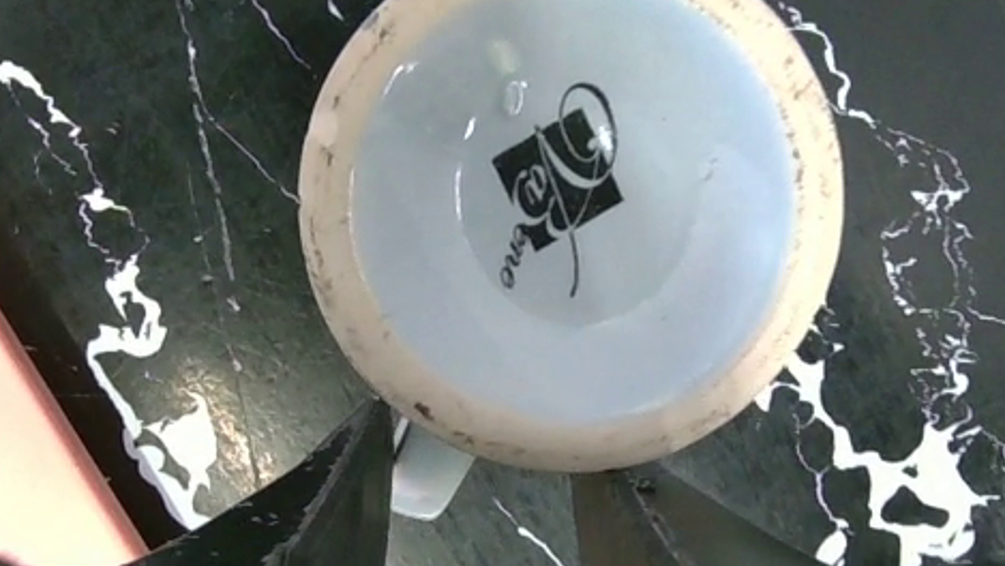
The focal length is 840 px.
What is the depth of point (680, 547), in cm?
8.4
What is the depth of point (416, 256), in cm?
12.0
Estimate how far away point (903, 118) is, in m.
0.195
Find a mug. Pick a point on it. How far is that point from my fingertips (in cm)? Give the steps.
Where the fingertips would meet: at (480, 425), depth ≈ 14.9 cm
Mug: at (573, 221), depth ≈ 12.4 cm
Forward = object depth - fingertip depth = 12.4 - 14.9 = -2.5 cm
Right of the fingertips ≈ 1.4 cm
Down from the fingertips ≈ -3.3 cm
Straight-line distance = sqrt(forward^2 + right^2 + down^2) = sqrt((-2.5)^2 + 1.4^2 + (-3.3)^2) = 4.4 cm
